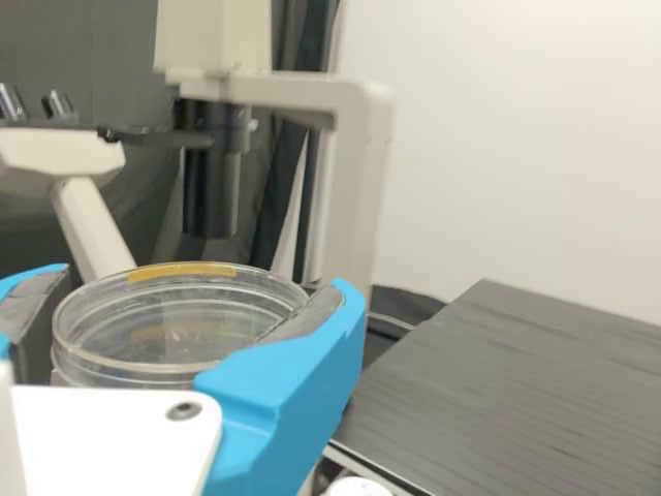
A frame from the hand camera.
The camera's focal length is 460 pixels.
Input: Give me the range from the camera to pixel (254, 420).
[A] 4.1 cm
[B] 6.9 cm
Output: B
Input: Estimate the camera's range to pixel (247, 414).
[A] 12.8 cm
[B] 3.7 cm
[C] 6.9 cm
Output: C
